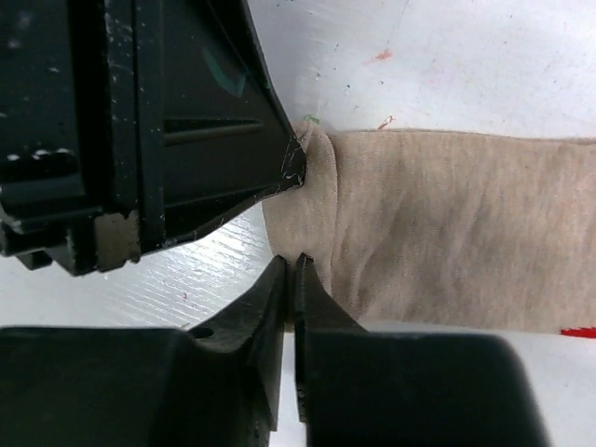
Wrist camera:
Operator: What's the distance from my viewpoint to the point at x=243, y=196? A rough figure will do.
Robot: 11 centimetres
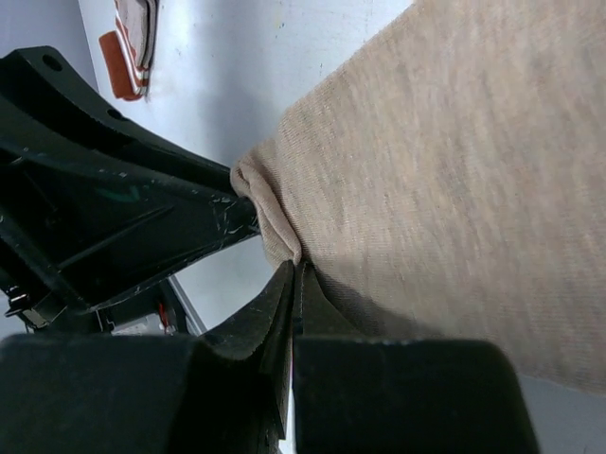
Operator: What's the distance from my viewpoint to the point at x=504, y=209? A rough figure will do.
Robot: 7 centimetres
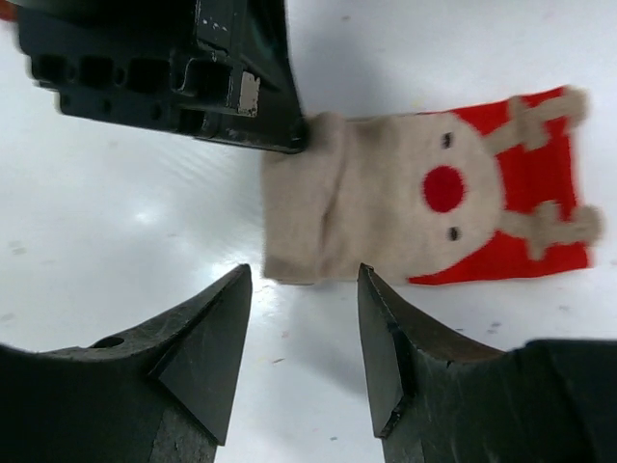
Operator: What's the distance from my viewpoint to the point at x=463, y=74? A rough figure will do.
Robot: 18 centimetres
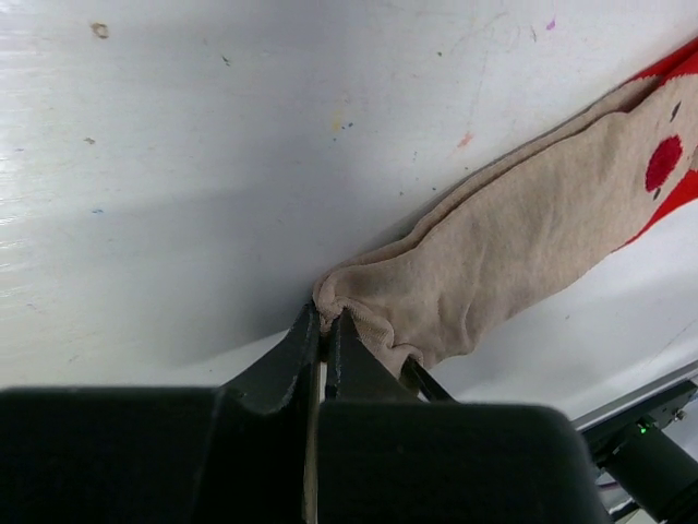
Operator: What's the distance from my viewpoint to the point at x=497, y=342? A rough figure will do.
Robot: 22 centimetres
